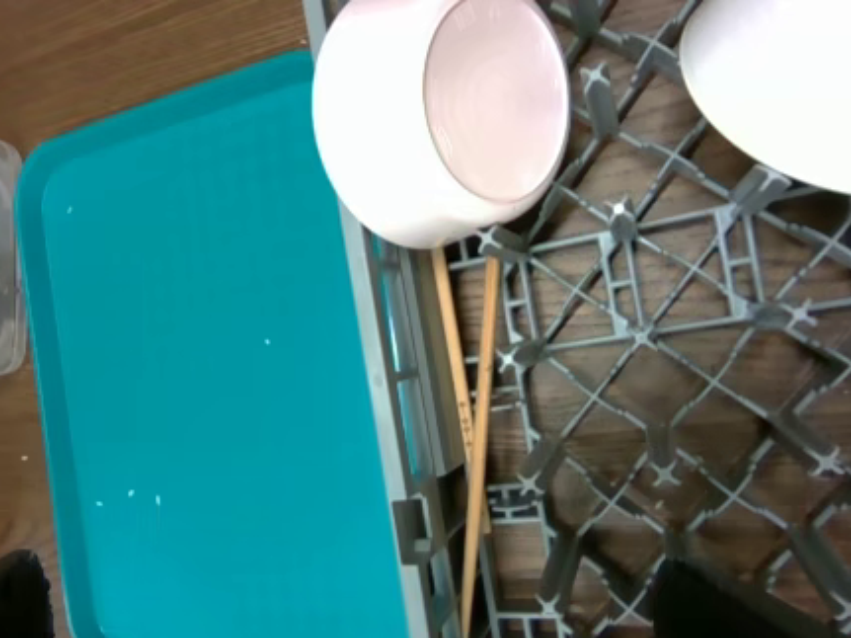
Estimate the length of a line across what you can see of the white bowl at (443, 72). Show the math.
True size ≈ 10.7 cm
Edge pixels: (314, 124), (567, 124)
Apparent size = 567 - 314 = 253 px
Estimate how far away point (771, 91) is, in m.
0.218
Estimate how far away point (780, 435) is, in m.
0.296
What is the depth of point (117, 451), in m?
0.483
